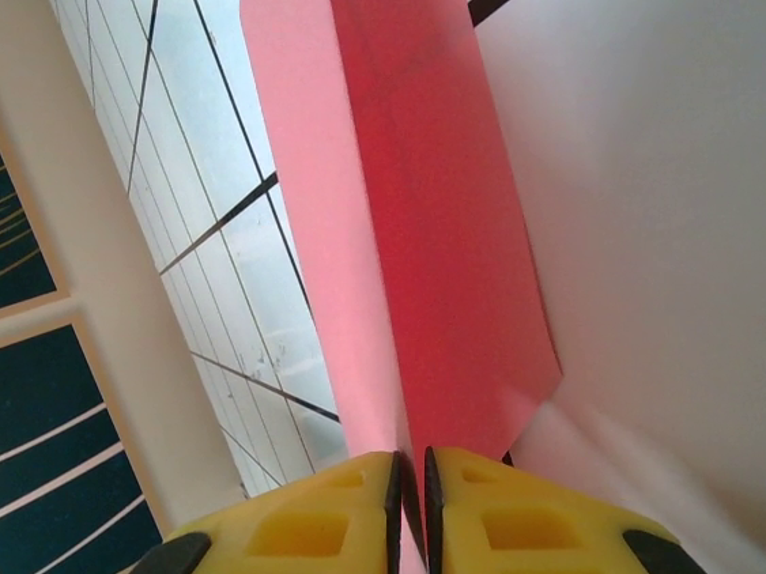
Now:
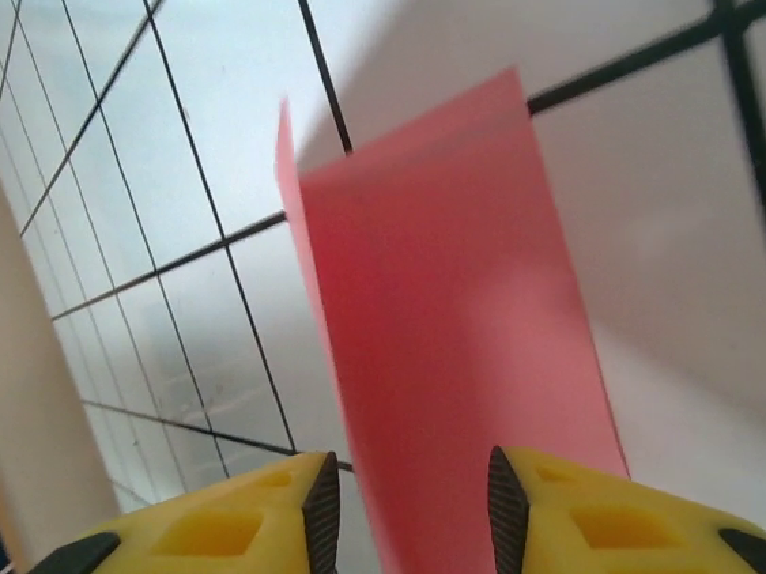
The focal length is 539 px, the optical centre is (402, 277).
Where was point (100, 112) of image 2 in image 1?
[152, 54]
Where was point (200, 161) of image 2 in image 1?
[232, 95]
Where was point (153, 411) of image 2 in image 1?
[238, 367]
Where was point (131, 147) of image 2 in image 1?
[179, 90]
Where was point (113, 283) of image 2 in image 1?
[191, 238]
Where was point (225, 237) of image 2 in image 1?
[263, 180]
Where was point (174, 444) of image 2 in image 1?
[257, 400]
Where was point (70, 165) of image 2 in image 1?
[143, 118]
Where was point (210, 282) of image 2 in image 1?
[259, 234]
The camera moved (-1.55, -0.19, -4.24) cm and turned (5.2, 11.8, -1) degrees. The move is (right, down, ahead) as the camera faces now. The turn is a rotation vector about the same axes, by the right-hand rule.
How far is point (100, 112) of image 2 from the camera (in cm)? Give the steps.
Match in image 1: (152, 54)
Lens distortion: small
Without the rotation = (152, 54) rotated by (-5.2, -11.8, 1) degrees = (17, 80)
Parallax in x = 17 - 100 = -83 px
Pixels from centre = 17 - 402 = -385 px
Depth = (focal length * move right - pixels from centre * move ahead) / parallax = (539 * (-1.55) - (-385) * (-4.24)) / (-83) = (-835.45 - 1632.4) / (-83) = -2467.85 / (-83) = 29.7 cm
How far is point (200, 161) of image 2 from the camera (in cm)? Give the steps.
Match in image 1: (232, 95)
Lens distortion: small
Without the rotation = (232, 95) rotated by (-5.2, -11.8, 1) degrees = (110, 130)
Parallax in x = 110 - 200 = -90 px
Pixels from centre = 110 - 402 = -292 px
Depth = (focal length * move right - pixels from centre * move ahead) / parallax = (539 * (-1.55) - (-292) * (-4.24)) / (-90) = (-835.45 - 1238.08) / (-90) = -2073.53 / (-90) = 23.0 cm
